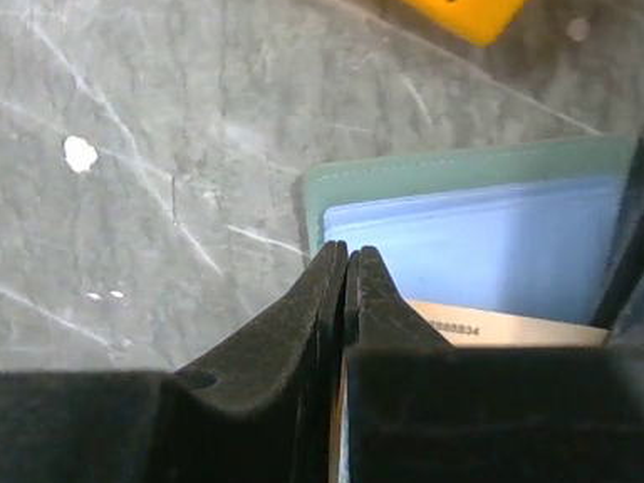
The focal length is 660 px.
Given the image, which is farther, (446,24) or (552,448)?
(446,24)

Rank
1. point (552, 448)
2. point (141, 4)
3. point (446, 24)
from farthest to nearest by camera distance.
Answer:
1. point (141, 4)
2. point (446, 24)
3. point (552, 448)

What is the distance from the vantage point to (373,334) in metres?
0.093

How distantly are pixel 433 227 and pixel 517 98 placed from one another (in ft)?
0.160

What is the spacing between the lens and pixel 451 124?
202 millimetres

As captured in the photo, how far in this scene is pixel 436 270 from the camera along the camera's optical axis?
0.669ft

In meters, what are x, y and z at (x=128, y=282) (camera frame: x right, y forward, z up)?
(-0.058, 0.208, -0.012)

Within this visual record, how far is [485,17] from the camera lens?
0.534 feet

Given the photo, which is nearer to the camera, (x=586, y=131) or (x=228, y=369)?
(x=228, y=369)

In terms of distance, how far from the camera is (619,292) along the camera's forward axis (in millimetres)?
184

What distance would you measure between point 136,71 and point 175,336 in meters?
0.082

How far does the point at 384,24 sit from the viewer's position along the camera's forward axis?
0.649 feet

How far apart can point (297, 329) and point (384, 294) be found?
21 millimetres

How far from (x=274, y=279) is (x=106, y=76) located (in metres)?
0.080

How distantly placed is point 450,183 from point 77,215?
114 millimetres

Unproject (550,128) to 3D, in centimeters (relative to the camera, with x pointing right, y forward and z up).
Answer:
(7.3, 20.3, 3.6)

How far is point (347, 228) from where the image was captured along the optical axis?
19.6 centimetres

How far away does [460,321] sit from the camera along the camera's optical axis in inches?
7.75

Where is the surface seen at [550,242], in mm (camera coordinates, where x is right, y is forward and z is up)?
(73, 206, 0)

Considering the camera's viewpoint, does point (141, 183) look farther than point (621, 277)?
Yes

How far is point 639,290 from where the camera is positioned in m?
0.164

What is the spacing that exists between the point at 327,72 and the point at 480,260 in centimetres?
7.5

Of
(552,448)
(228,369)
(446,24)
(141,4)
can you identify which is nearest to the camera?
(552,448)
